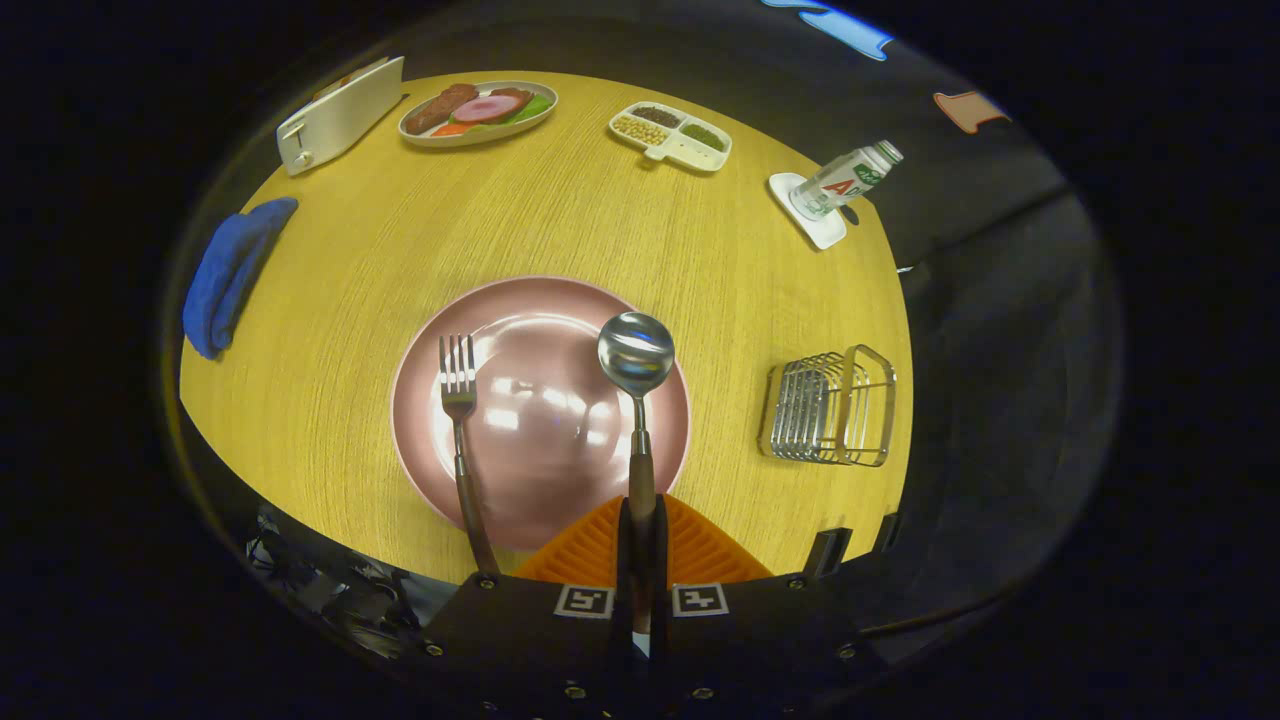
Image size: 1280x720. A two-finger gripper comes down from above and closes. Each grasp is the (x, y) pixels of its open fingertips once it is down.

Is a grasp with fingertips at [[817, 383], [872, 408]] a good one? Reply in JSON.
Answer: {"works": true}

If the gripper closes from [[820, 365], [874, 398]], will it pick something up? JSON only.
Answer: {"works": true}

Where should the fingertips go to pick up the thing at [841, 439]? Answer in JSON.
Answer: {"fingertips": [[816, 396], [871, 417]]}

